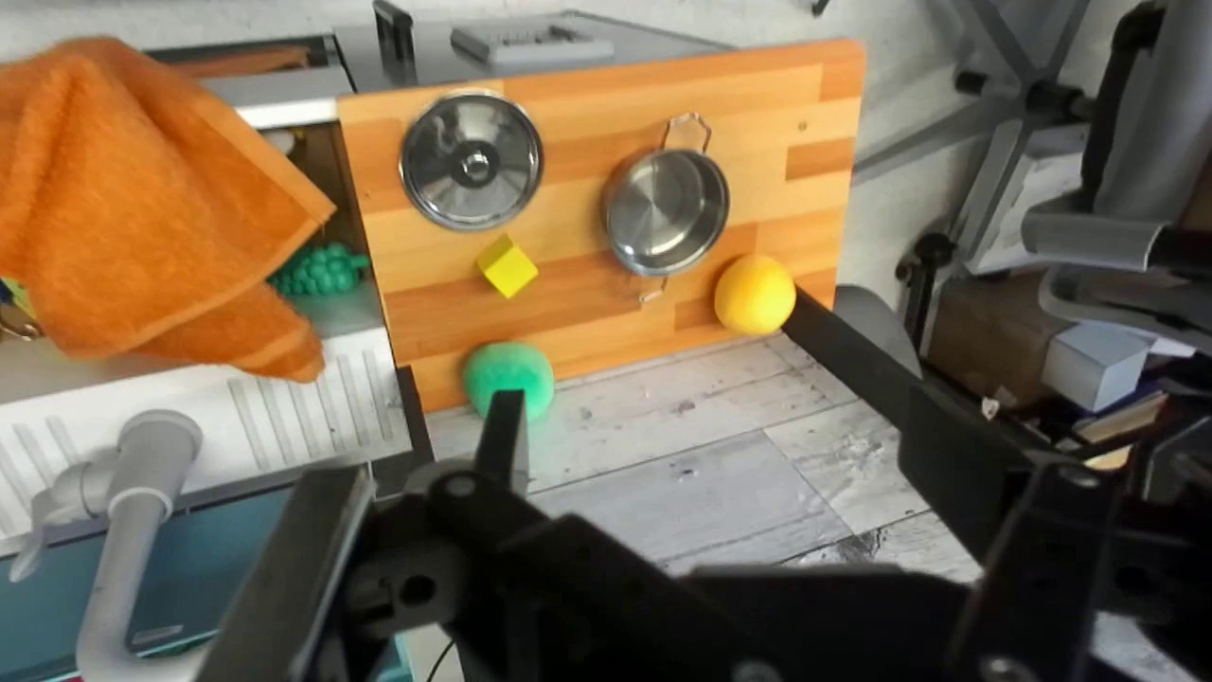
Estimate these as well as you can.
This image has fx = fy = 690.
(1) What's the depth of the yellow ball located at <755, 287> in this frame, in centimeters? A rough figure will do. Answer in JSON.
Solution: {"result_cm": 58}
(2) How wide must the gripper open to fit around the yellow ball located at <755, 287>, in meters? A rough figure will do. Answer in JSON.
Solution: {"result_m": 0.07}
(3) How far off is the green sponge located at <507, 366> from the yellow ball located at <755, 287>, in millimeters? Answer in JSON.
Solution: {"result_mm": 215}
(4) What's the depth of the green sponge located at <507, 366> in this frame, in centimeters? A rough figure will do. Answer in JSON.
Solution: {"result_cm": 53}
